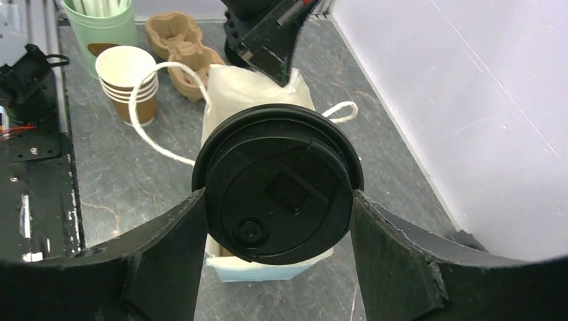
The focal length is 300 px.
Q: Please report the distance between the lens and pixel (319, 25).
A) 21.1 in
B) 57.9 in
C) 95.8 in
D) 34.9 in
A: D
Q: Range to pixel (153, 248)?
A) 3.2 in
B) 8.4 in
C) 5.2 in
A: A
Q: Estimate the distance between the camera and pixel (33, 195).
A) 32.8 in
B) 18.4 in
A: B
Q: Please tell me the depth of pixel (234, 223) as seen from the camera.
A) 1.7 in
B) 5.8 in
C) 10.6 in
D) 3.1 in
A: B
Q: depth check: pixel (452, 197) vs pixel (515, 244), which is farther
A) pixel (452, 197)
B) pixel (515, 244)
A: A
Q: Tell me the distance between pixel (452, 197) and pixel (234, 223).
A) 130.4 in
B) 59.4 in
C) 27.0 in
A: C
Q: Is pixel (335, 96) more than 10 in from where the picture was taken?
A) Yes
B) No
A: A
